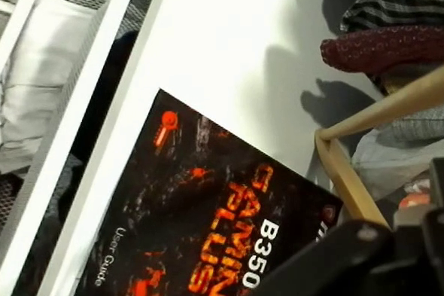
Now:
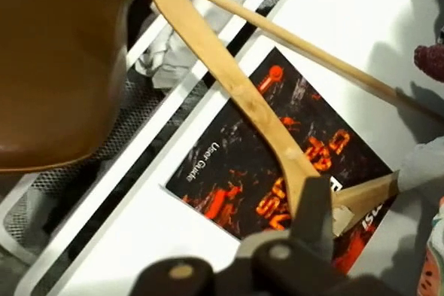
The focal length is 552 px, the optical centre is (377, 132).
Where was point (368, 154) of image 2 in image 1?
[297, 181]
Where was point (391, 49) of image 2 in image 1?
[285, 50]
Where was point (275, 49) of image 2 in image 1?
[160, 91]
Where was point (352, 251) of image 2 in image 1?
hidden
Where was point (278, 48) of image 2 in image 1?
[164, 89]
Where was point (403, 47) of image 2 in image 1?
[298, 46]
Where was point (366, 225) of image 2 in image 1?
hidden
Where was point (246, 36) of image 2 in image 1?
[113, 83]
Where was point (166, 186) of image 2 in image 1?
out of view
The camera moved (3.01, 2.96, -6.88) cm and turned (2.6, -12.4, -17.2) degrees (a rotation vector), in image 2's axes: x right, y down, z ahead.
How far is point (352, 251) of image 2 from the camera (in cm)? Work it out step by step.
Match in image 1: hidden, so can't triangulate
Depth ≈ 57.4 cm
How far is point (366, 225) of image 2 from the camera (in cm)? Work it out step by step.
Match in image 1: hidden, so can't triangulate
Depth ≈ 57.5 cm
